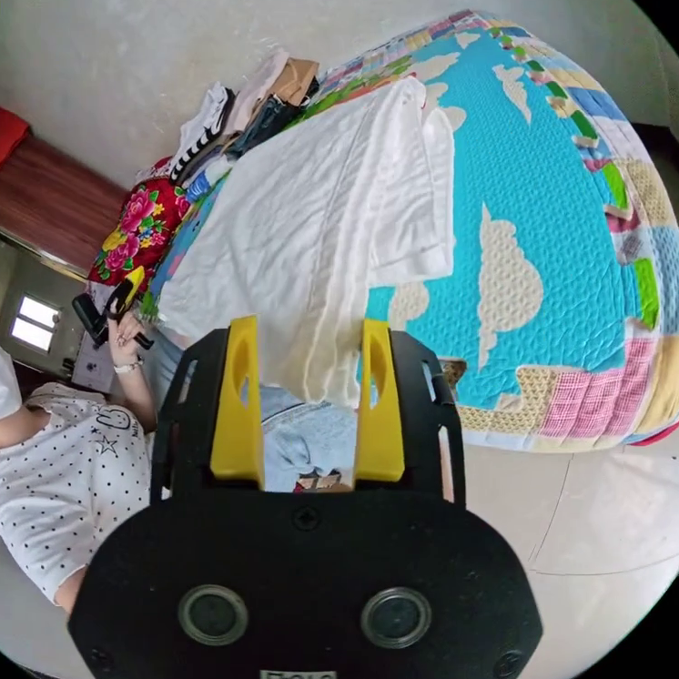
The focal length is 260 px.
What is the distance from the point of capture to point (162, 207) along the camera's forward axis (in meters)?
1.31

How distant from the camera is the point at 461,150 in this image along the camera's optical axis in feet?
0.89

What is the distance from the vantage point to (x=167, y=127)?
1.14 meters

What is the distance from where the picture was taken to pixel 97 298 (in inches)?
47.90

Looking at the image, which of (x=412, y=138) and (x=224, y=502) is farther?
(x=412, y=138)

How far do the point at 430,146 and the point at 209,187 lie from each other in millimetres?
1386

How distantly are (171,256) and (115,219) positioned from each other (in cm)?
142.2

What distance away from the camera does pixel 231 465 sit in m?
0.06

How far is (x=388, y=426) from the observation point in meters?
0.07

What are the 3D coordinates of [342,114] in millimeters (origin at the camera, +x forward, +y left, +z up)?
(403, -22, 456)

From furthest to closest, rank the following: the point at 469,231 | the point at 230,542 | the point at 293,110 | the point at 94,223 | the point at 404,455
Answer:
the point at 94,223 → the point at 293,110 → the point at 469,231 → the point at 404,455 → the point at 230,542

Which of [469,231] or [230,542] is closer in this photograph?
[230,542]

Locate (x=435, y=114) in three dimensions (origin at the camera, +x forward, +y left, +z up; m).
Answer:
(0.289, -0.161, 0.338)

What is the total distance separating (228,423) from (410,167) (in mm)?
358

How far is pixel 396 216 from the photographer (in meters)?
0.28

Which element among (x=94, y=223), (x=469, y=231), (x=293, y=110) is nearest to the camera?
(x=469, y=231)

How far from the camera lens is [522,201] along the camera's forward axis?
0.21 meters

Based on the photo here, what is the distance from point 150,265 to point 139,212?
1.560 feet

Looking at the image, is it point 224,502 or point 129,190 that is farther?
point 129,190

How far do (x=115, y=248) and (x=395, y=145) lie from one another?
1.93 m

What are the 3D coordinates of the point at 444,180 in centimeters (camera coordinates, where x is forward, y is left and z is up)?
(27.6, -13.9, 19.7)

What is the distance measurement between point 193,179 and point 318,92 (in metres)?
0.88

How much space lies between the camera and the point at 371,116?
1.081 ft
